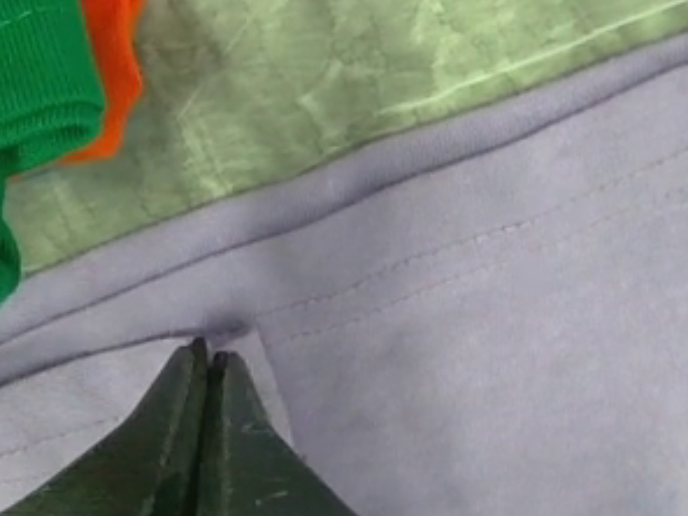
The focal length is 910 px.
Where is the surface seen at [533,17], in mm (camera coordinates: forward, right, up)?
(143, 29, 37)

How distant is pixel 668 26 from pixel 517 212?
1.43 inches

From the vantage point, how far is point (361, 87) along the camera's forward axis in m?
0.14

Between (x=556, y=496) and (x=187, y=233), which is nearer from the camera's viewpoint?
(x=187, y=233)

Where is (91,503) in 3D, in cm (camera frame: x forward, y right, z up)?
(8.2, -2.3, -2.3)

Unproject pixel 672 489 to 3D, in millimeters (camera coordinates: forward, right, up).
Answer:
(177, 61, -44)

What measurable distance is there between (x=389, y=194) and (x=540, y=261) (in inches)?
1.14

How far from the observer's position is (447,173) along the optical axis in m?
0.15

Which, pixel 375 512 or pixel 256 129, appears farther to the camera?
pixel 375 512

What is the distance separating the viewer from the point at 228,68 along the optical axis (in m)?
0.14

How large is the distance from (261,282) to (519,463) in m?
0.06

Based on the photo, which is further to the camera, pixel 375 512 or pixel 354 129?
pixel 375 512

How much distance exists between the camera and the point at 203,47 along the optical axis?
5.54 inches

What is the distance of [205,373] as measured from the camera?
0.428ft

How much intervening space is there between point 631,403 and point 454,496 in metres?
0.04

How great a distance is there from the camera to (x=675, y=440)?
6.81 inches

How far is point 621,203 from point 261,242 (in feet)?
0.20

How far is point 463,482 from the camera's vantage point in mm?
174

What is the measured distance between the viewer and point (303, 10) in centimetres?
14.0

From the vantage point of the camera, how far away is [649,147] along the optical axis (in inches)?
5.93
